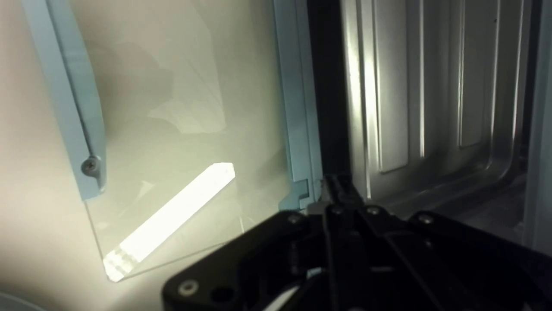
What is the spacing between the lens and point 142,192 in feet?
0.76

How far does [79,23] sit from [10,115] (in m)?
0.07

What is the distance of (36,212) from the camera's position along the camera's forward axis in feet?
0.67

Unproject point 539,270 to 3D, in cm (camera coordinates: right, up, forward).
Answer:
(7.7, -3.3, 9.3)

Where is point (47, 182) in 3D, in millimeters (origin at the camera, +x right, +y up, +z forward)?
(-148, -17, 204)

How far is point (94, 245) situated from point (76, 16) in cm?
15.3

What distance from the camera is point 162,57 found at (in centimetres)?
22.0

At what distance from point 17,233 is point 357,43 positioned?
24.0 cm

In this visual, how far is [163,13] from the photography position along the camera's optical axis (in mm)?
215

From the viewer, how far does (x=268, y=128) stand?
269 millimetres

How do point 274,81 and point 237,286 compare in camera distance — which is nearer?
point 237,286

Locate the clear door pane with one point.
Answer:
(172, 173)

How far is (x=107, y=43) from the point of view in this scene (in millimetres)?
204

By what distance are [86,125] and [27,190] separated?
73 millimetres

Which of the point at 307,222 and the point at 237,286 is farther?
the point at 307,222

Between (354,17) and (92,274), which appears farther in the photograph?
(92,274)

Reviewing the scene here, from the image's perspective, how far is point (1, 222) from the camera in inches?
7.76

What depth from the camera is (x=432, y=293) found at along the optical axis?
76 mm
